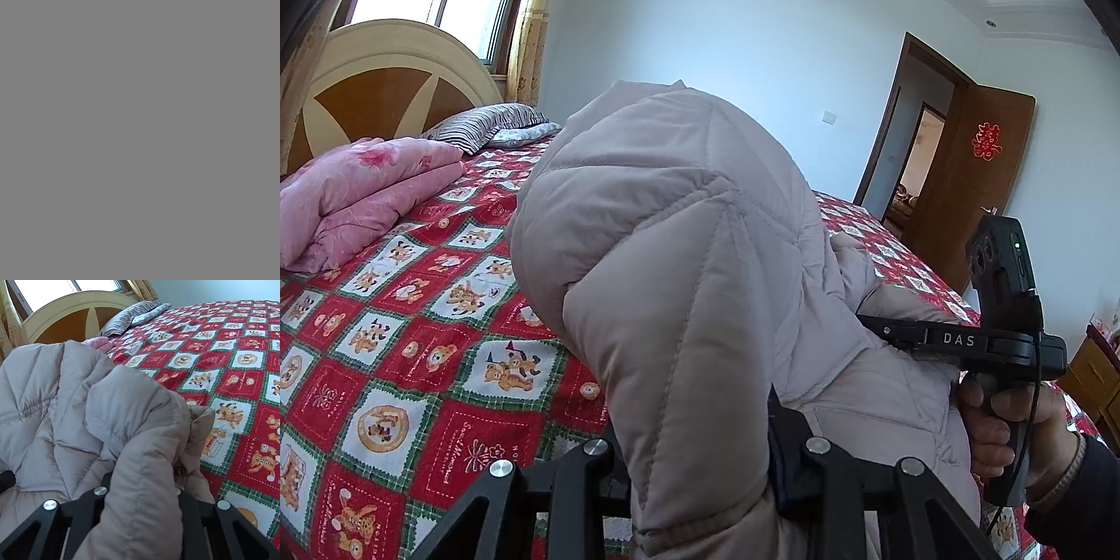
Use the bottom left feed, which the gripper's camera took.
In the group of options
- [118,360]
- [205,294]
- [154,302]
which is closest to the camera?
[118,360]

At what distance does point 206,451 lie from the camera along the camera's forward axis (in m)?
0.22

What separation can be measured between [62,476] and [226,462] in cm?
19.5

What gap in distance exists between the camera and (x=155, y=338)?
639 millimetres

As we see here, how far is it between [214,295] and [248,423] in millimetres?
2078

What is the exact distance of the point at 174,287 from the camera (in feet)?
5.35

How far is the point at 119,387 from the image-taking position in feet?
0.32

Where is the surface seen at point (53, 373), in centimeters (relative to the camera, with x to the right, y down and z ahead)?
(-7.7, -4.2, 12.8)

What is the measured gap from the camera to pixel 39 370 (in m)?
0.13

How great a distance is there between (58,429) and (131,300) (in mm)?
1792

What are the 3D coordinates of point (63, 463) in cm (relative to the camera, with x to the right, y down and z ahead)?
(-5.8, 3.3, 11.2)

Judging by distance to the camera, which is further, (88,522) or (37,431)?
(37,431)

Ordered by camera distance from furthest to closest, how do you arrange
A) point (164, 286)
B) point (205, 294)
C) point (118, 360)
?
point (164, 286) > point (205, 294) > point (118, 360)

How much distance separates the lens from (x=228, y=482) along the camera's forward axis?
0.17 m

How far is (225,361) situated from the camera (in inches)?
13.76

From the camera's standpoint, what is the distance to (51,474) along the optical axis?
11.3 cm

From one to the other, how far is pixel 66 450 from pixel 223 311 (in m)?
0.95

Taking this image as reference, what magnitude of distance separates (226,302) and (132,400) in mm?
1238

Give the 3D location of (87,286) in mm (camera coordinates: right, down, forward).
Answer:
(-526, -1362, 1208)

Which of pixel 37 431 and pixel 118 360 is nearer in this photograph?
pixel 37 431

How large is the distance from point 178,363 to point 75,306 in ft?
3.88

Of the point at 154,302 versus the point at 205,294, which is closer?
the point at 154,302

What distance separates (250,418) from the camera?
220 millimetres
